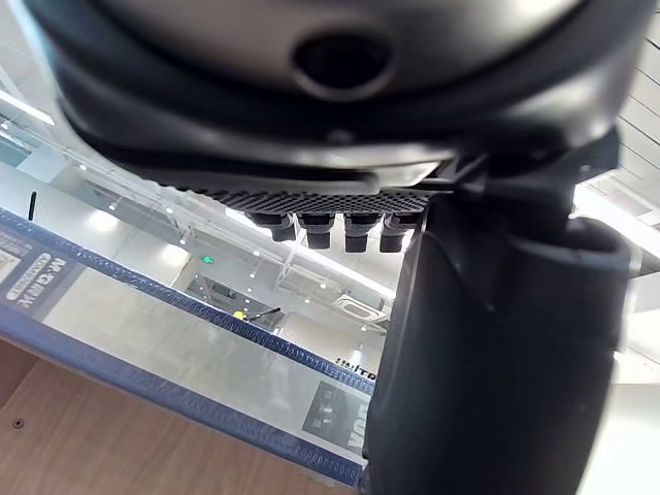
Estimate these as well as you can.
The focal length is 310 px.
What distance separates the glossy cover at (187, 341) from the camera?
171 mm
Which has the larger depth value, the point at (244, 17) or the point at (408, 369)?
the point at (408, 369)
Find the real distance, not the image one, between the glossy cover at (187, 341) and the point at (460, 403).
162 mm
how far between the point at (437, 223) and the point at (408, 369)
29 mm
